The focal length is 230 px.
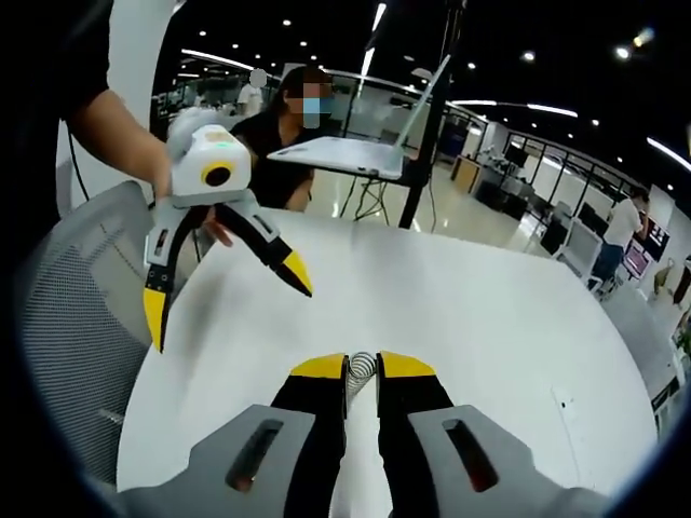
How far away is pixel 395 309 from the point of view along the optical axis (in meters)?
0.331

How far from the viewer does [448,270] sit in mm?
451

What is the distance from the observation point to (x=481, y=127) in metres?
4.639

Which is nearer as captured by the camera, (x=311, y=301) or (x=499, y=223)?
(x=311, y=301)

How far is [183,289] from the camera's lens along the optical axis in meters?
0.260

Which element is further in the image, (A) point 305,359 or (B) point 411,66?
(B) point 411,66

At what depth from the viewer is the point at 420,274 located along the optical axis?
41.8 cm

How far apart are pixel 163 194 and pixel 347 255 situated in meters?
0.320

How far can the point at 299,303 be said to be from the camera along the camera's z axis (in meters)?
0.301

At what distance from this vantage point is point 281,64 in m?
3.922

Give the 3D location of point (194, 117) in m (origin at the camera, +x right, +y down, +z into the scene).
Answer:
(-0.133, -0.114, 0.129)

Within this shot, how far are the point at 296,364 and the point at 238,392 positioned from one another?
7.4 centimetres

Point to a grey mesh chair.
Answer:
(76,325)

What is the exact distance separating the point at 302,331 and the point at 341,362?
0.180m

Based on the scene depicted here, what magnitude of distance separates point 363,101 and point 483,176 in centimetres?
326.7

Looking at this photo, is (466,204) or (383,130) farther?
(383,130)

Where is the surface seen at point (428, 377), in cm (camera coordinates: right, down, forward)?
(3.0, 5.0, 8.0)

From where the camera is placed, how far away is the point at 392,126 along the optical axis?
4.860 meters
